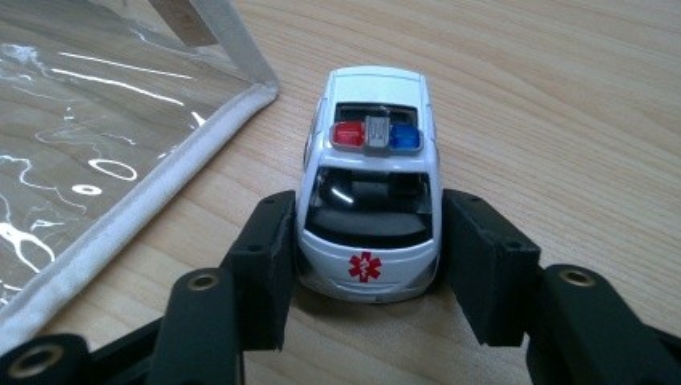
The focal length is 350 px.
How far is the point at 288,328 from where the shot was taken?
0.10 meters

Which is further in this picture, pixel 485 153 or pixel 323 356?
pixel 485 153

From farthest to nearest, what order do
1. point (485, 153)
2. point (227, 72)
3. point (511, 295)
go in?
point (227, 72), point (485, 153), point (511, 295)

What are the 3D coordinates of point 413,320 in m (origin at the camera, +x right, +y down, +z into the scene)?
(0.021, 0.037, 0.100)

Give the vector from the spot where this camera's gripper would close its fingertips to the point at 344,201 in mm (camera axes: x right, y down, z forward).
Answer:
(-8, -4, -30)

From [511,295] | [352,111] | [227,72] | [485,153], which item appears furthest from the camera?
[227,72]

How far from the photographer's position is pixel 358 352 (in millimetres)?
96

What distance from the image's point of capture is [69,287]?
0.10m

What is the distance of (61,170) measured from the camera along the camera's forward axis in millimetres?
126

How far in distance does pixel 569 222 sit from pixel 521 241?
66 millimetres

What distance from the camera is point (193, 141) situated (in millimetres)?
131

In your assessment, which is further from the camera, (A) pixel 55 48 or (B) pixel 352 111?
(A) pixel 55 48

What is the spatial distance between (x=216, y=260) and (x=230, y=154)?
0.04 metres

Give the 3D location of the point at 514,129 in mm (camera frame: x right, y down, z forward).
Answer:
(69, -25, 137)

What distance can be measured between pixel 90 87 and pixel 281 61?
0.08 metres

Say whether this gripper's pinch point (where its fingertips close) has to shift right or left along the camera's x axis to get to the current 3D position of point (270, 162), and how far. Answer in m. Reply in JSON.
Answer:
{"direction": "left", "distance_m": 0.034}

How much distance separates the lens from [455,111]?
142 mm

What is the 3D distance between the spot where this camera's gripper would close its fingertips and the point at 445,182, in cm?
3.3

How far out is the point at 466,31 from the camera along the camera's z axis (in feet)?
0.55

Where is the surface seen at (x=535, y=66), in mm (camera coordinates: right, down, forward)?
(88, -56, 156)

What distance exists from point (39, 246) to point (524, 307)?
0.14 meters

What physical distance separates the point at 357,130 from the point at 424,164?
1.8 centimetres

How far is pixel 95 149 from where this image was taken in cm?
13.1

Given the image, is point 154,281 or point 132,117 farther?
point 132,117

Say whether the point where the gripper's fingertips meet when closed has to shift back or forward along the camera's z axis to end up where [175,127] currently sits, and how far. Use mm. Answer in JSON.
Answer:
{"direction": "forward", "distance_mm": 25}

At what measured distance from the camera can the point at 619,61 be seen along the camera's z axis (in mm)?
158

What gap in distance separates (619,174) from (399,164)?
3.94 inches
